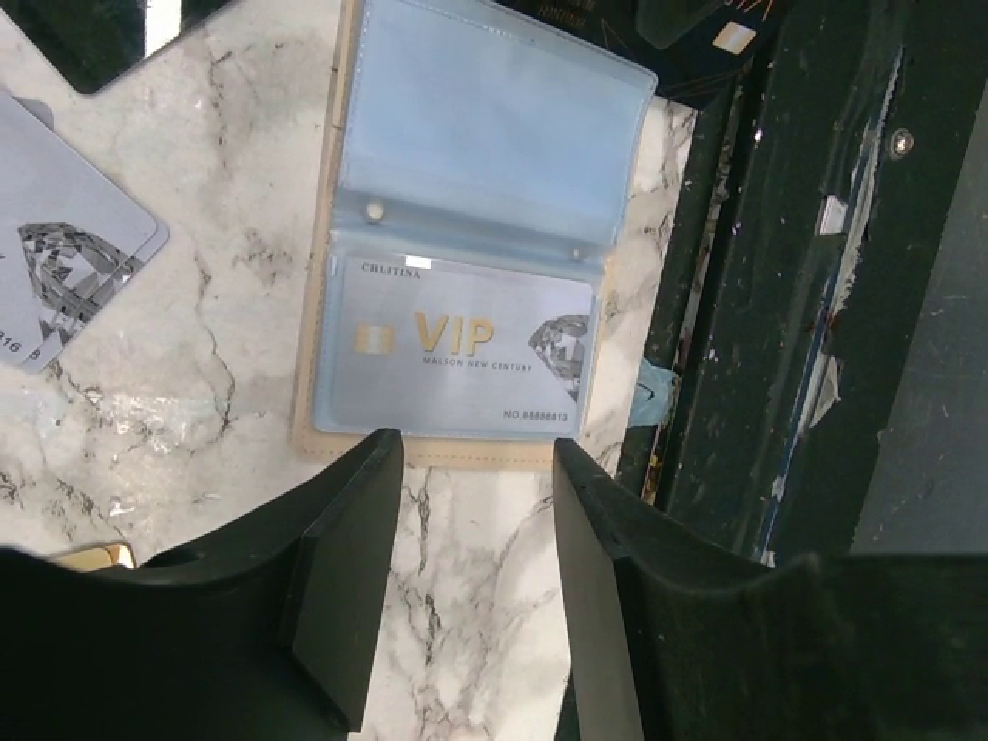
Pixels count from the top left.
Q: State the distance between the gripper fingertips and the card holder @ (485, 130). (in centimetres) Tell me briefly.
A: Roughly 10.1 cm.
